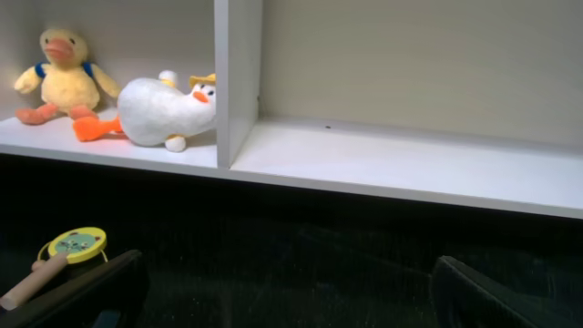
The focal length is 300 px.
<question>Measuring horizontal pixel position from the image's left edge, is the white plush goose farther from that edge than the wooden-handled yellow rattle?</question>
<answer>yes</answer>
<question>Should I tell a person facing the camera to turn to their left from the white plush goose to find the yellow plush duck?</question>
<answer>no</answer>
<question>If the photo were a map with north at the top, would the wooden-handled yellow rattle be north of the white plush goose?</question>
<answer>no</answer>
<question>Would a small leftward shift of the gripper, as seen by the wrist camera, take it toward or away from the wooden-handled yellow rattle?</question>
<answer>toward</answer>
